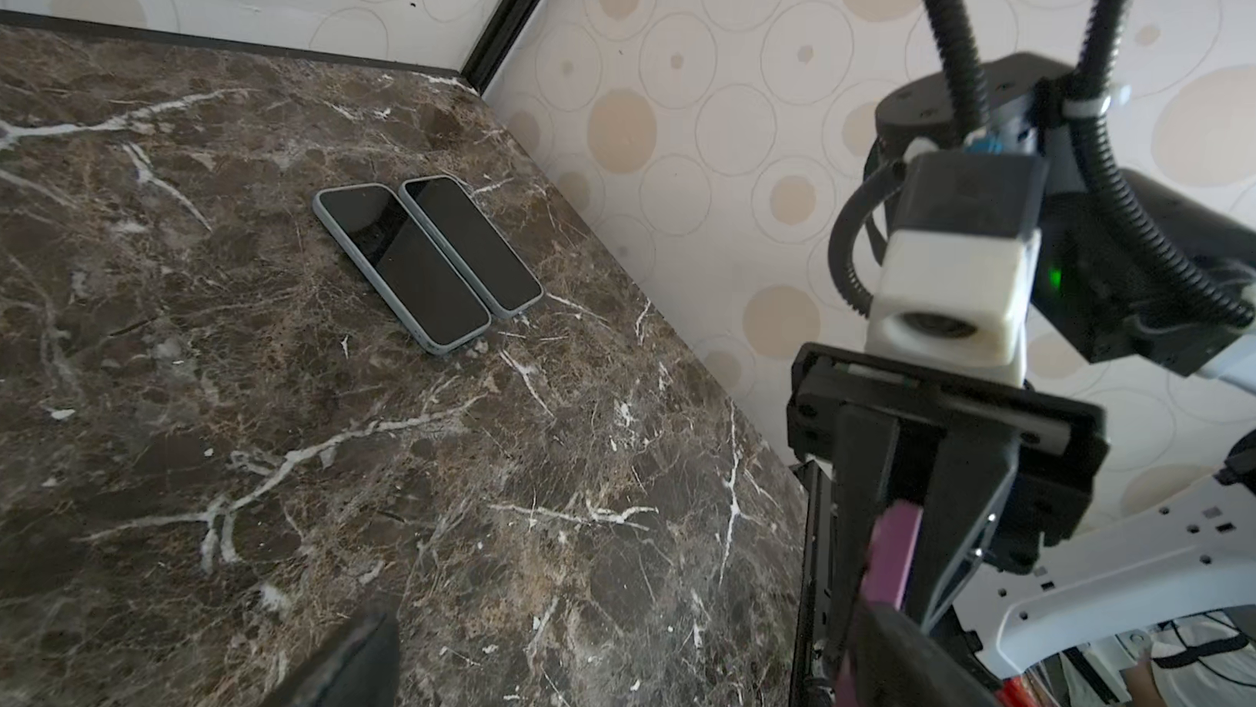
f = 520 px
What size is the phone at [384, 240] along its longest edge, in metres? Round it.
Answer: Measured end to end, the phone at [384, 240] is approximately 0.15m.
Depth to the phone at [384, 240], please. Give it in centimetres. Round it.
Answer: The distance between the lens and the phone at [384, 240] is 41cm.
